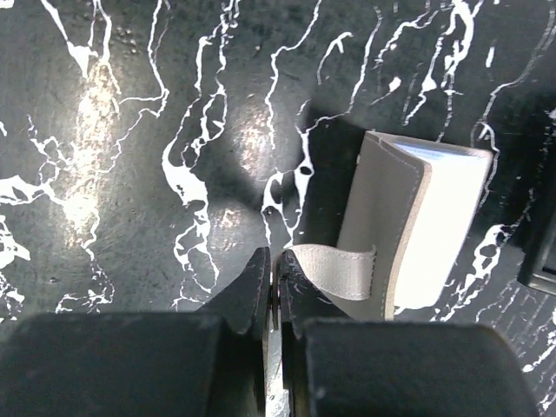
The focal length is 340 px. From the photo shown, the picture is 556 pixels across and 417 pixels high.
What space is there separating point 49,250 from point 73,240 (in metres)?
0.01

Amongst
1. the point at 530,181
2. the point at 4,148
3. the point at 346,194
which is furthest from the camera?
the point at 530,181

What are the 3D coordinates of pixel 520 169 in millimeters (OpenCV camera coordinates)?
(161, -28, 224)

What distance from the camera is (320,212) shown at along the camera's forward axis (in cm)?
19.8

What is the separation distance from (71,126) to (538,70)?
10.03 inches

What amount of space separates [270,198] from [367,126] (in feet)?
0.22

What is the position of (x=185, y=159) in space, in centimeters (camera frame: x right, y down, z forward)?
(-4.7, -2.6, 16.8)

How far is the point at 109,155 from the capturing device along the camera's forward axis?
0.16 m

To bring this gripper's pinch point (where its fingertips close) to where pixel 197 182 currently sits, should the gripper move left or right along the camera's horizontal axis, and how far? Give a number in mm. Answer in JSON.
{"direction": "left", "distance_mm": 40}

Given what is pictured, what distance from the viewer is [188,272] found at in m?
0.19

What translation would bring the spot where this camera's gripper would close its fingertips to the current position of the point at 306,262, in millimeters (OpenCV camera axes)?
(15, 5, 12)

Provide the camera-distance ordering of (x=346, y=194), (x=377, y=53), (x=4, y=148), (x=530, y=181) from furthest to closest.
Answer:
(x=530, y=181)
(x=346, y=194)
(x=377, y=53)
(x=4, y=148)

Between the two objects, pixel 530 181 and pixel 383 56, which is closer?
pixel 383 56

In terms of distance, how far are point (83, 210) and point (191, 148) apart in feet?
0.20

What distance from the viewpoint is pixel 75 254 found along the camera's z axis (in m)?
0.17

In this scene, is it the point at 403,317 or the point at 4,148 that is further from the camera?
the point at 403,317

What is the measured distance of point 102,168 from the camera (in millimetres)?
160

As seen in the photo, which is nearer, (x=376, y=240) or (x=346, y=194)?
(x=376, y=240)

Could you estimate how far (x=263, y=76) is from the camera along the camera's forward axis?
162 mm

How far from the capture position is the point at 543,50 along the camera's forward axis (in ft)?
0.64

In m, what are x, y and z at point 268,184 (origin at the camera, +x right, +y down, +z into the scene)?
(-0.006, -0.015, 0.184)

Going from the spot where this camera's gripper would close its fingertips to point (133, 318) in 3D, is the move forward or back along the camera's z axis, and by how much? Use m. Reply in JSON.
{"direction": "back", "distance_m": 0.115}

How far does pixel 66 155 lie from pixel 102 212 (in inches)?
1.22

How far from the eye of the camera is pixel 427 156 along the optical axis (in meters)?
0.17

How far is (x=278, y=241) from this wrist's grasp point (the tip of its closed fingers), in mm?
50

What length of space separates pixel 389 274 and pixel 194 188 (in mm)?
104

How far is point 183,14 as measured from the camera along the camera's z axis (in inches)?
5.70
